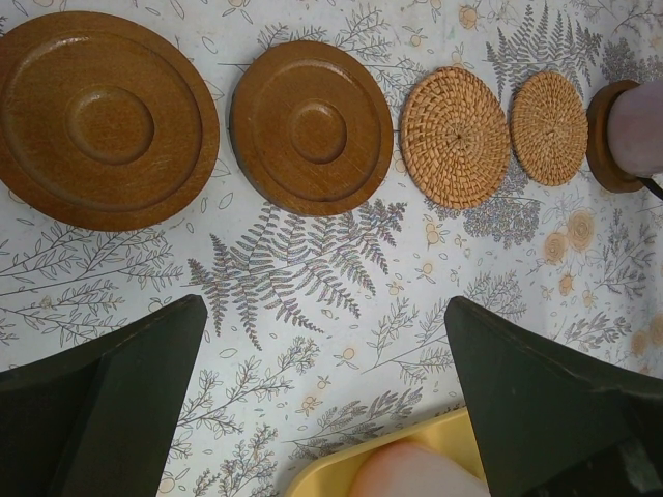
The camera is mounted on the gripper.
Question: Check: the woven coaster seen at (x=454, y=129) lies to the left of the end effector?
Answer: no

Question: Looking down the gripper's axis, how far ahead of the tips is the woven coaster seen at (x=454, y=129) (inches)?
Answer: 7 in

